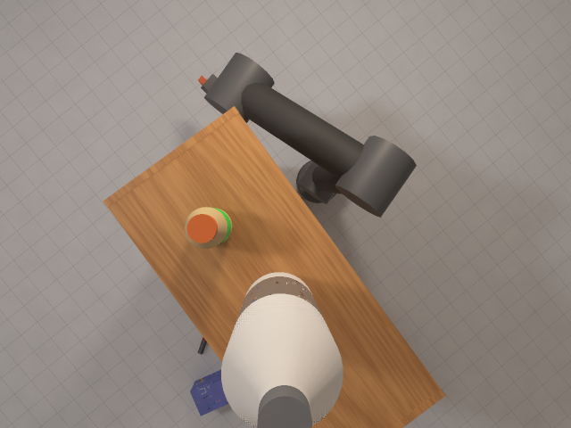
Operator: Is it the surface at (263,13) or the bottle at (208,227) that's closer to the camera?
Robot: the bottle at (208,227)
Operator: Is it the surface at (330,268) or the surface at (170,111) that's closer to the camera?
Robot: the surface at (330,268)
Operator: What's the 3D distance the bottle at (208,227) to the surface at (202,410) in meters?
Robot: 0.819 m
